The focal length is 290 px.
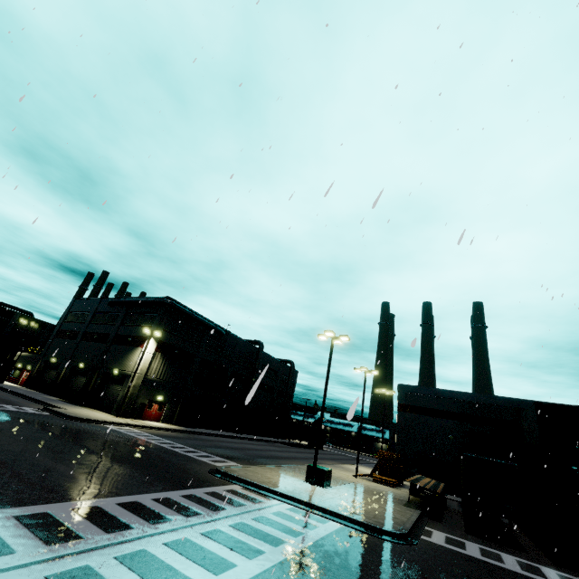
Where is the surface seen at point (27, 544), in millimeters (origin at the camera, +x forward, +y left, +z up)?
(6172, 5584, -5429)

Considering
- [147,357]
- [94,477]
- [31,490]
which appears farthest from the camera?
[147,357]

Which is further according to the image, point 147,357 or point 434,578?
point 147,357

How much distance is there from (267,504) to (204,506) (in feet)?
11.1

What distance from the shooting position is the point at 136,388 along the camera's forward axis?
33844 millimetres

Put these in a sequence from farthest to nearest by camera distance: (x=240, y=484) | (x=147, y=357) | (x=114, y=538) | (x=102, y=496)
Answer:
(x=147, y=357), (x=240, y=484), (x=102, y=496), (x=114, y=538)

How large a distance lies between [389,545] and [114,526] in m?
9.90

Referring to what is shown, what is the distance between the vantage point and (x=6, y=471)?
9914mm

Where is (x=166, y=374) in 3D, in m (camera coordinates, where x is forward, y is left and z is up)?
(37.81, 16.01, -11.17)

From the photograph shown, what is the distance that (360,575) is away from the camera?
8.19 metres

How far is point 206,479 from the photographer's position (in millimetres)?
14898

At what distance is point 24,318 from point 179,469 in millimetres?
89257

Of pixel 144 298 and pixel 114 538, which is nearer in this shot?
pixel 114 538

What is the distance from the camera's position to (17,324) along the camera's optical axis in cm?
7619

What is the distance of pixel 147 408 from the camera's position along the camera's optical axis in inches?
1390

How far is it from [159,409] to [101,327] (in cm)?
1552

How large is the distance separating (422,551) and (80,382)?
43.5 metres

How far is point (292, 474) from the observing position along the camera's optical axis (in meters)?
20.7

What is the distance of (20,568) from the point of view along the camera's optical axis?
5391 mm

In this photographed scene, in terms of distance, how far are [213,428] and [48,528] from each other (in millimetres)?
41285

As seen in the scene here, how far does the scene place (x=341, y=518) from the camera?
42.5 feet

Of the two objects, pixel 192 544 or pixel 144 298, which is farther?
pixel 144 298

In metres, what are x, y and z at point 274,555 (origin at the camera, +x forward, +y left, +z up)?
(8.20, 0.42, -7.55)
